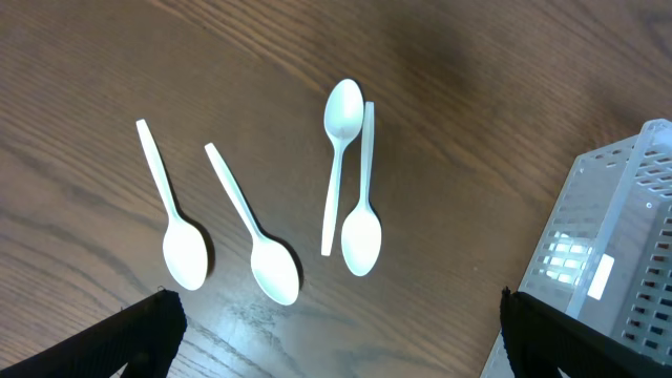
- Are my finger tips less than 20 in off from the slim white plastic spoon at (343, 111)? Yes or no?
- yes
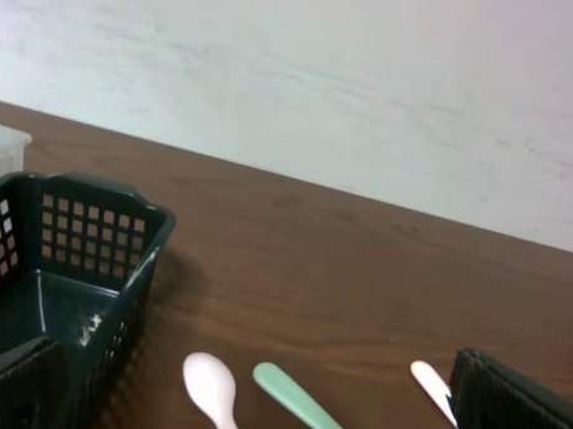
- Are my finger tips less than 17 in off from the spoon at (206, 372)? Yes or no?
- yes
